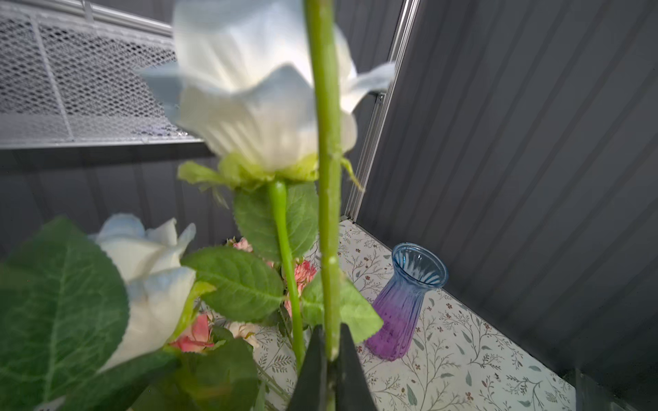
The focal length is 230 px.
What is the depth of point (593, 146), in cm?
46.3
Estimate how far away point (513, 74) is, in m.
0.52
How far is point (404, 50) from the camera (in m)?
0.67
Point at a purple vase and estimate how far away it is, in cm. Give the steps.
Location: (421, 271)
Edges: (385, 359), (425, 249)
Size in pixels = √((425 − 385)² + (359 − 249)²) = 117 px
Physical size ≈ 23.1 cm
Depth = focal length × physical size / size in pixels = 230 × 23.1 / 117 = 45.4 cm
